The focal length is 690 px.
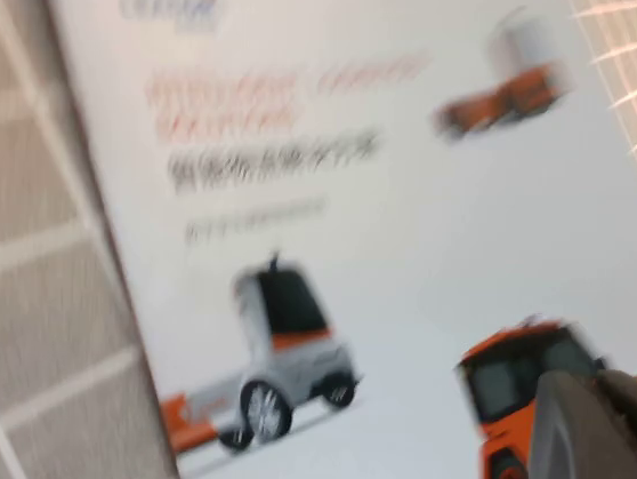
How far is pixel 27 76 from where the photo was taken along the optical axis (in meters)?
0.242

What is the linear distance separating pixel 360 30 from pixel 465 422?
0.228 metres

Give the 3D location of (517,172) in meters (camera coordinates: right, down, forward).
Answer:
(0.142, -0.048, 0.495)

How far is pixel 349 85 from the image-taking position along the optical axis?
15.04 inches

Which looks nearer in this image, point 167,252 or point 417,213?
point 167,252

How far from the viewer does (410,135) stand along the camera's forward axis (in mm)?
411

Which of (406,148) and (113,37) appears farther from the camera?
(406,148)

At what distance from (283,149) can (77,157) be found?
0.349ft

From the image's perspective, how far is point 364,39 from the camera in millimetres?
407

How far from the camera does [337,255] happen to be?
331 millimetres

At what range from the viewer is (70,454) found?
0.214 meters

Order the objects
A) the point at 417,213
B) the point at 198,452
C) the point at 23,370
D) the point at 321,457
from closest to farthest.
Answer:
the point at 23,370 < the point at 198,452 < the point at 321,457 < the point at 417,213

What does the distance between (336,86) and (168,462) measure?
0.218 meters

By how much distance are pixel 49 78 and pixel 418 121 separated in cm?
23.5

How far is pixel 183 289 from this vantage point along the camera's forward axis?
0.860 ft

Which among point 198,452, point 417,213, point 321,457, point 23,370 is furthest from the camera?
point 417,213

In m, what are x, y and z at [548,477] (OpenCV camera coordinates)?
(0.034, 0.035, 0.102)

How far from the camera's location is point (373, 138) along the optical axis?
384 mm

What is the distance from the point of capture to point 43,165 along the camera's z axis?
237 millimetres

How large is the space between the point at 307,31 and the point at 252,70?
5.7 cm

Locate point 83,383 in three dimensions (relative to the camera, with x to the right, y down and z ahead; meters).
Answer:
(-0.076, 0.047, 0.224)

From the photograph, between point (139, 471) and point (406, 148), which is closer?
point (139, 471)

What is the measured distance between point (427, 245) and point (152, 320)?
0.613ft
